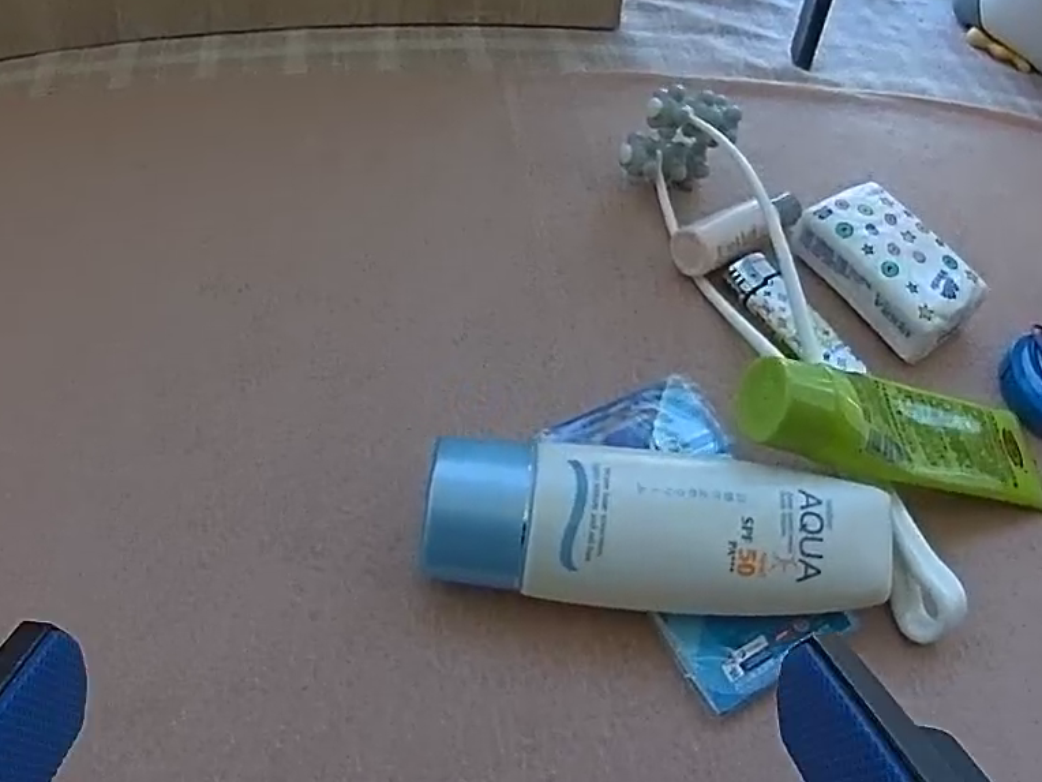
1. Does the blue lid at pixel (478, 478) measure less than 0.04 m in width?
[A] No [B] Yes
B
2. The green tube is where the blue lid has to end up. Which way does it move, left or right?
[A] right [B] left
A
